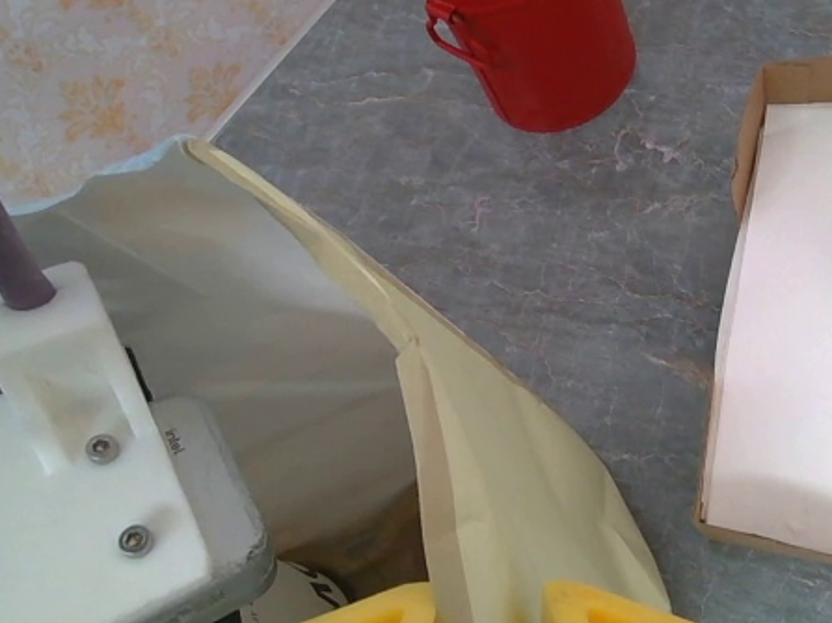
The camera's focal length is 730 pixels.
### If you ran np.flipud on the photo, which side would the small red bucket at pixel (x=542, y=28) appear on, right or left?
right

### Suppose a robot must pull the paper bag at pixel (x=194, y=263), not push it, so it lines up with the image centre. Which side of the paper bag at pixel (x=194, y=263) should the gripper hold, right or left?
right

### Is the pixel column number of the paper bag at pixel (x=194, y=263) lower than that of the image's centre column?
yes

